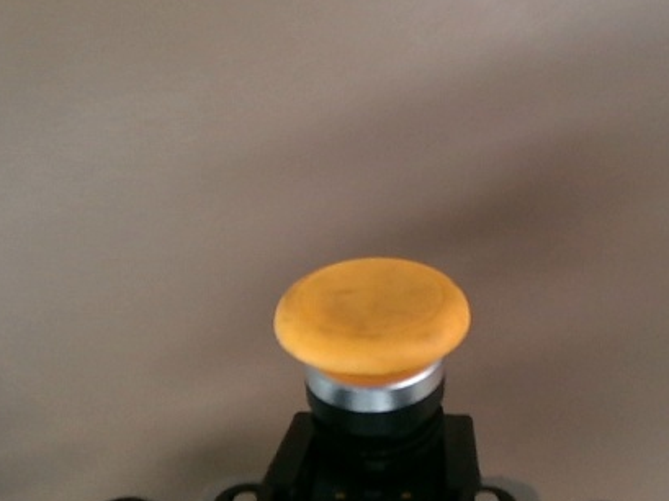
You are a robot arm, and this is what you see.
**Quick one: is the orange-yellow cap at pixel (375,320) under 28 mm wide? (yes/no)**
No.

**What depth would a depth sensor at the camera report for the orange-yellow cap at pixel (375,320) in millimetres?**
Roughly 130 mm from the viewpoint.

